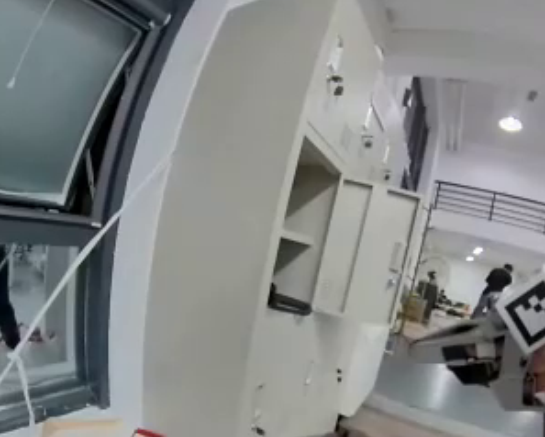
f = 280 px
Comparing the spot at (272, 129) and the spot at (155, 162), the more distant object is the spot at (155, 162).
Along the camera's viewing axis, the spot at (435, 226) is 602 cm out.
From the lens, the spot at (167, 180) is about 83 cm away.
